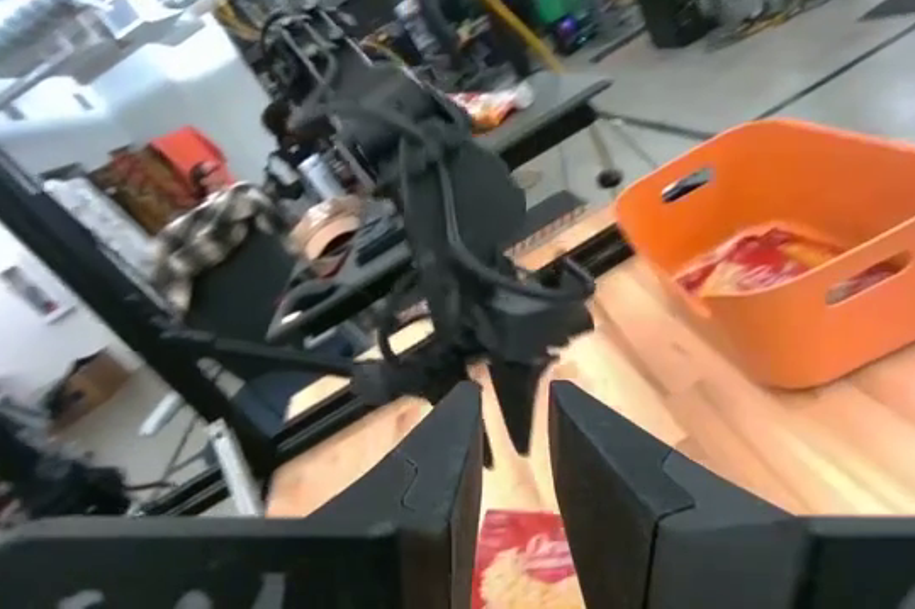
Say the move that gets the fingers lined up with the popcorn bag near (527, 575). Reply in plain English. Depth aside, aligning with the popcorn bag near (527, 575) needs a move of 1.4 in to the right and 11.1 in down.
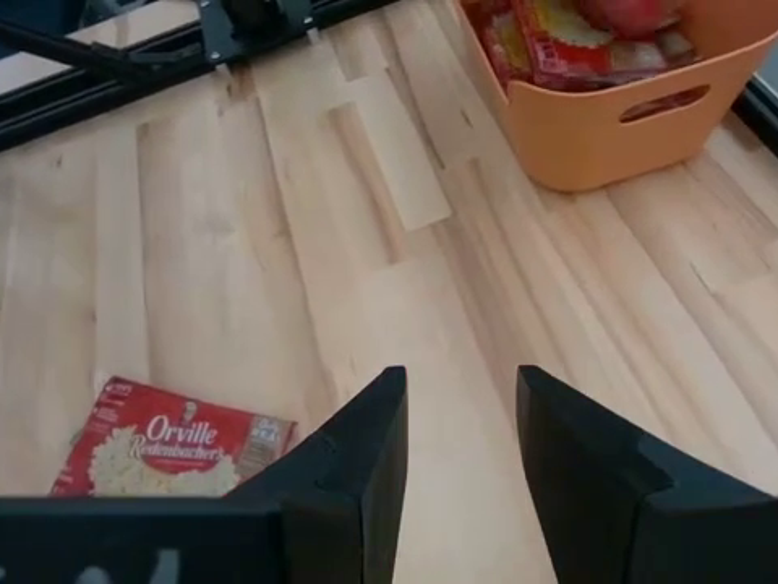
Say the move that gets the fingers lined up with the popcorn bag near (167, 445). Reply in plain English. Depth aside, aligning with the popcorn bag near (167, 445) needs a move of 7.4 in to the left and 6.8 in down.
